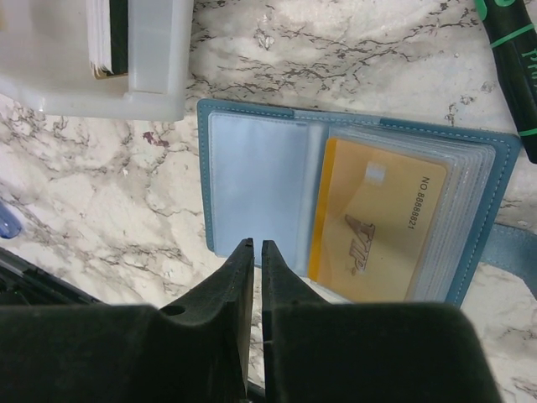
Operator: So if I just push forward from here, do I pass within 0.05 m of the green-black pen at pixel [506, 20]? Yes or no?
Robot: no
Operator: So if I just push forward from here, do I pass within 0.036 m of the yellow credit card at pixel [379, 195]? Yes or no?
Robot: no
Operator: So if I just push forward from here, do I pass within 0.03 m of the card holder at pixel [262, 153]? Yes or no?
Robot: yes
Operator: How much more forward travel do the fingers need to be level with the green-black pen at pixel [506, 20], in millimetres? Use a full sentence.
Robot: The axial distance from the jaws to the green-black pen at pixel [506, 20] is 41 mm.
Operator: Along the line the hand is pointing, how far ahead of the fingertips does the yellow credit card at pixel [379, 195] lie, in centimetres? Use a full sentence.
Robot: Ignoring sideways offset, the yellow credit card at pixel [379, 195] is ahead of the fingertips along the gripper's axis by 1.7 cm.
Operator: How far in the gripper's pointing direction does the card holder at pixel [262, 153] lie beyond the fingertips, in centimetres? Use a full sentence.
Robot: Measured along the approach axis, the fingertips are short of the card holder at pixel [262, 153] by 5.1 cm.
